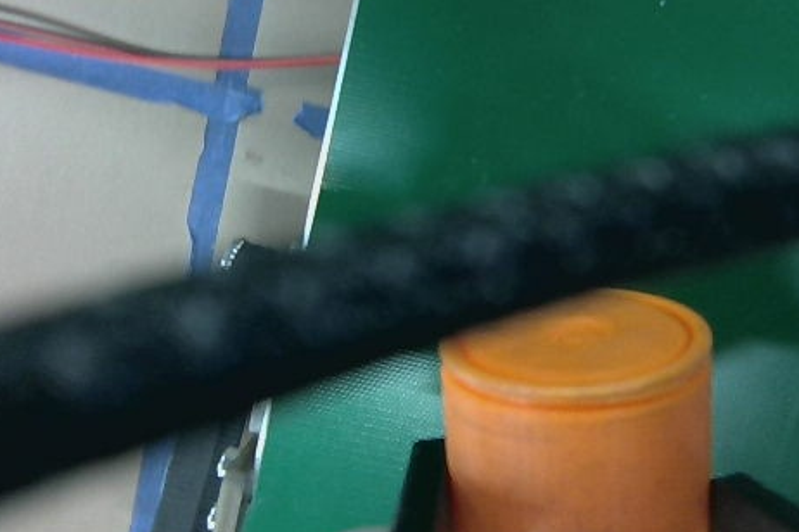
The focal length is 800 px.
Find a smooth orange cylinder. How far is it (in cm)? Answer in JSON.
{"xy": [576, 399], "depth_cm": 13.4}
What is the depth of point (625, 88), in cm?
16.8
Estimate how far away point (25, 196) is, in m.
0.254
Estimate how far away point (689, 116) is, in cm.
16.8
